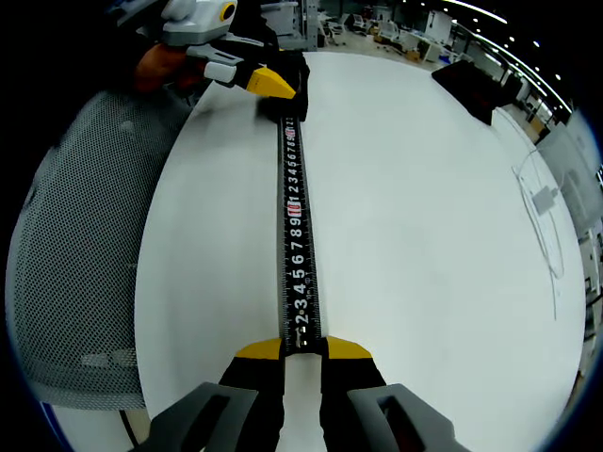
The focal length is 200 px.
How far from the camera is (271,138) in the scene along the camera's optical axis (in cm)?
19.0

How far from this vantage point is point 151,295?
13.6cm

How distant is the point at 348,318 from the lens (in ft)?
0.421

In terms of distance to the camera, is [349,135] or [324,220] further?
[349,135]

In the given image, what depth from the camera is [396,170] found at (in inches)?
6.71

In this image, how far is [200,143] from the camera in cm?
19.7

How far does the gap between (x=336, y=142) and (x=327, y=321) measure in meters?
0.165

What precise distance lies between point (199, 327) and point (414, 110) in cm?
35.8

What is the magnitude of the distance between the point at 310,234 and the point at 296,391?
0.113m

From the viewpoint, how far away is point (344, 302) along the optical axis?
0.434ft

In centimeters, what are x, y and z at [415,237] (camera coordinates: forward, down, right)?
(14.7, -0.1, 9.2)

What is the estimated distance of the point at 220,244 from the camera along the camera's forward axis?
0.494 ft

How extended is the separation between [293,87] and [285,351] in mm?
248

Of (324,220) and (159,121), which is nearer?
(324,220)

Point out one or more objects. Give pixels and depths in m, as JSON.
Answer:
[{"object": "case", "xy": [300, 98], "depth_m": 0.188}, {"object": "blade", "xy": [294, 255], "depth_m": 0.128}]

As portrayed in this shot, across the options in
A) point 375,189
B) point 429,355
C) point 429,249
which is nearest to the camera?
point 429,355

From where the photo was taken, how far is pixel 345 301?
5.22 inches

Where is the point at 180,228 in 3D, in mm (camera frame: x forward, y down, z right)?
(158, -10, -112)
